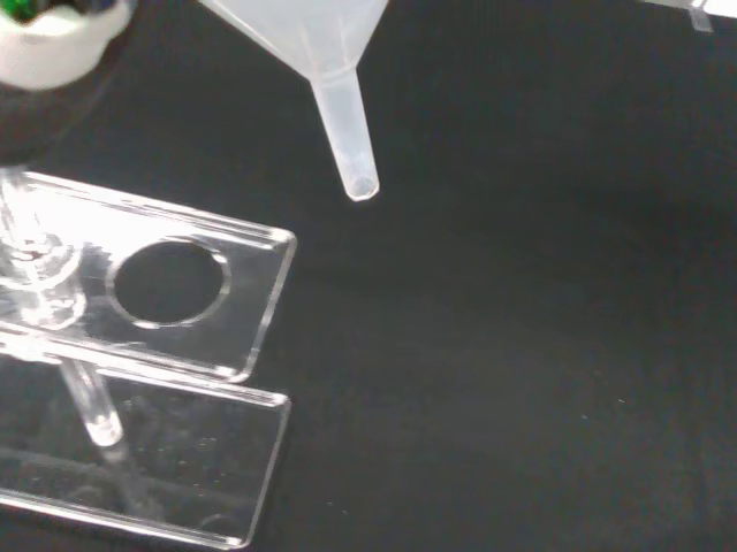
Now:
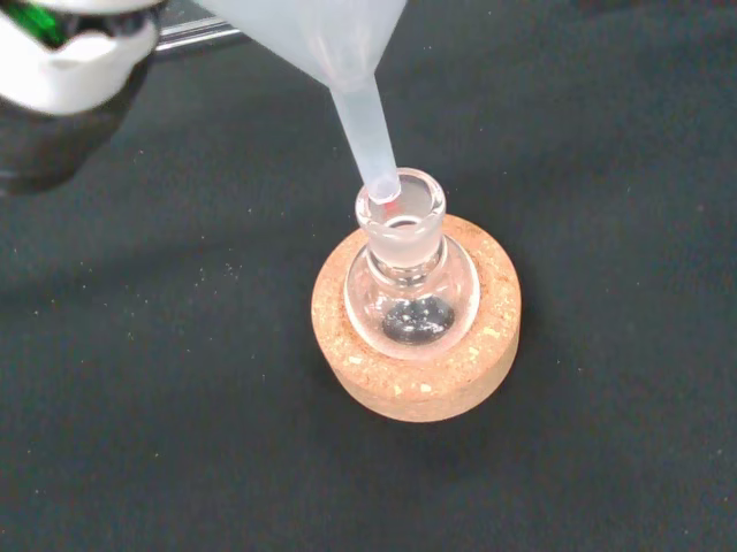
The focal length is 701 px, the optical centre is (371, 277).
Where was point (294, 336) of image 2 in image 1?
out of view
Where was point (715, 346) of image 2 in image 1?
out of view
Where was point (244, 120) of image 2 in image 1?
out of view
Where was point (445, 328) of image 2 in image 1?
out of view
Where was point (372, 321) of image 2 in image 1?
out of view
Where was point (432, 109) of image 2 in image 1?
out of view
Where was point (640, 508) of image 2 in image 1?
out of view
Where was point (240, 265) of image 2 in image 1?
out of view
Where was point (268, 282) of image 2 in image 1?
out of view
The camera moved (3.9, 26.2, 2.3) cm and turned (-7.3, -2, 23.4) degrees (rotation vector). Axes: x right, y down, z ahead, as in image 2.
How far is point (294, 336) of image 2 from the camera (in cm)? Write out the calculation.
Same point in image 1: out of view, so can't triangulate
Depth by eye ≈ 29.7 cm
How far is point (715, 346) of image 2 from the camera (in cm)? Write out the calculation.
Same point in image 1: out of view, so can't triangulate
Depth by eye ≈ 26.8 cm
